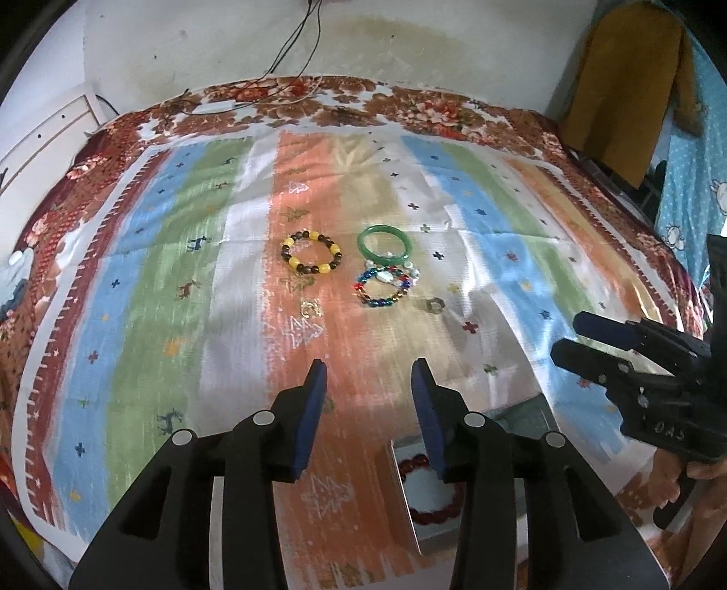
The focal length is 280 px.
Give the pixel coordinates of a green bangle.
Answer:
(384,242)

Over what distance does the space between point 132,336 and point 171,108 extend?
88.5 cm

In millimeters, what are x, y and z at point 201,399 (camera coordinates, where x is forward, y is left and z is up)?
(216, 157, -93)

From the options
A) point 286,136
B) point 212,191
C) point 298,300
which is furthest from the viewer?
point 286,136

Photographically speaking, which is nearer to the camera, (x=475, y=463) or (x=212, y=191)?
(x=475, y=463)

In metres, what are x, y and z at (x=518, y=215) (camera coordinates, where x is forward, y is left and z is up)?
(0.510, -0.315, 0.178)

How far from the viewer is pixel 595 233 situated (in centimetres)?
56.2

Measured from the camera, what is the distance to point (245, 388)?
232mm

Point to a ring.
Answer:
(433, 304)

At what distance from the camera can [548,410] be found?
0.184m

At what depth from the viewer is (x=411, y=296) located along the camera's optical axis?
334mm

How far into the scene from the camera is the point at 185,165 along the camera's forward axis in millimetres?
460

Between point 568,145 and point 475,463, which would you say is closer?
point 475,463

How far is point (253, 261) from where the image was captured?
1.083 feet

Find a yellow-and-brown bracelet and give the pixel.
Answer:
[311, 253]

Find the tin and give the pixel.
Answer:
(406, 499)

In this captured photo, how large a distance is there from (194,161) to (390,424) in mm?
627

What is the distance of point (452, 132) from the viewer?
2.448 ft

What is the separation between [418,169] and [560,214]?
0.397m

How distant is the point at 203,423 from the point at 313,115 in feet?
2.605

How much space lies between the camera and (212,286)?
11.68 inches

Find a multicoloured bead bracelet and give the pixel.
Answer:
(381,290)
